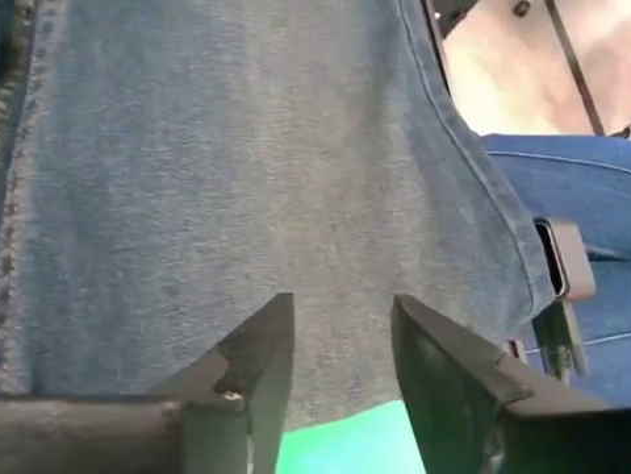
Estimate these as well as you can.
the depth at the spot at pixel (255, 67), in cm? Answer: 21.4 centimeters
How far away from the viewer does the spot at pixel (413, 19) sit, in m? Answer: 0.266 meters
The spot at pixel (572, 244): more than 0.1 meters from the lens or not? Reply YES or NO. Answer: YES
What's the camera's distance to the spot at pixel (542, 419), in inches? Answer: 2.0 inches
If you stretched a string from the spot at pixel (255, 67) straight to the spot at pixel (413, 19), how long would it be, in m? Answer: 0.115 meters
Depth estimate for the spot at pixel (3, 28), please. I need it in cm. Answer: 17.1 centimeters
